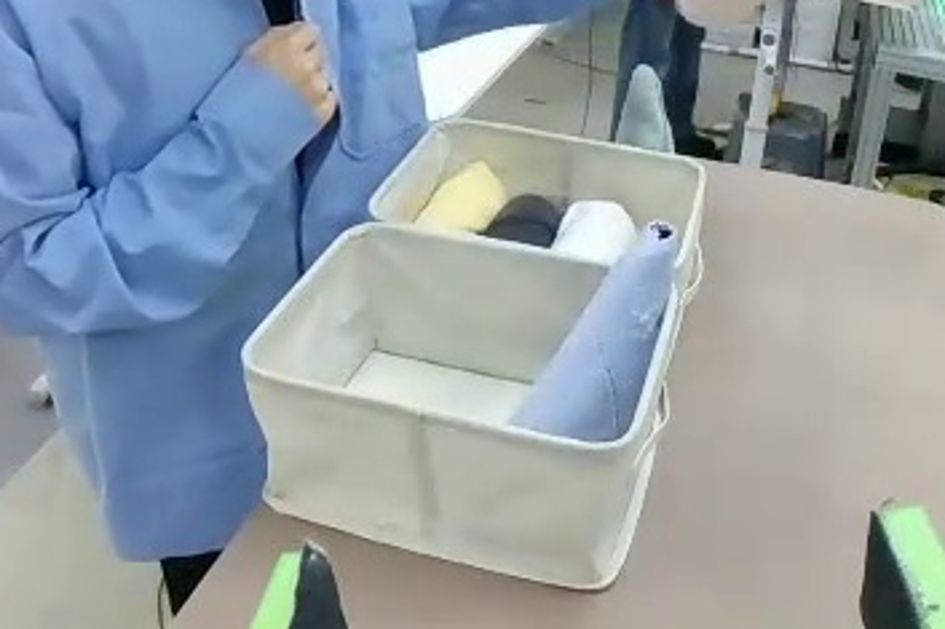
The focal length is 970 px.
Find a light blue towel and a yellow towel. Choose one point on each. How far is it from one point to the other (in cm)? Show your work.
Light blue towel: pixel (584, 397), depth ≈ 68.2 cm
Yellow towel: pixel (469, 196), depth ≈ 98.3 cm
Offset in the image plane ≈ 18.9 cm
Depth offset = 98.3 − 68.2 = 30.1 cm
Straight-line distance = √(offset in the image plane² + depth offset²) = √(18.9² + 30.1²) = 35.5 cm
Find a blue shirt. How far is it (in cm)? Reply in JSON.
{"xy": [132, 188], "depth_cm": 67.5}
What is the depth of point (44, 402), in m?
2.15
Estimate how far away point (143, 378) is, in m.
0.78
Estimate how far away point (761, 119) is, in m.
2.61
